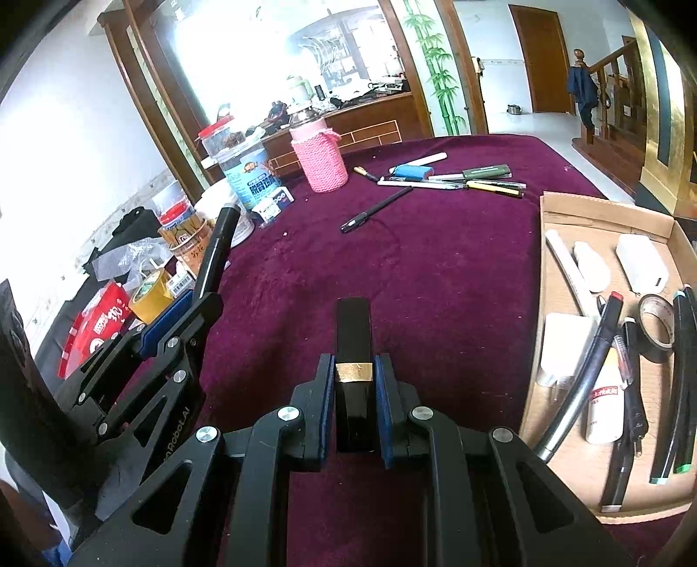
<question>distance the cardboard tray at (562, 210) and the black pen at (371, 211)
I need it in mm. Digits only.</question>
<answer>261</answer>
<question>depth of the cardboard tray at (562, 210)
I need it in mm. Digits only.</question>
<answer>221</answer>
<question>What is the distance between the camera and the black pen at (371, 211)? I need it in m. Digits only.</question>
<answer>0.375</answer>
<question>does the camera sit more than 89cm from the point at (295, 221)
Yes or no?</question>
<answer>no</answer>
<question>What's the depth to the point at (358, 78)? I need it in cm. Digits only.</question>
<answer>91.3</answer>
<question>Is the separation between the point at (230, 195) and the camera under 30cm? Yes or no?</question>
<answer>no</answer>
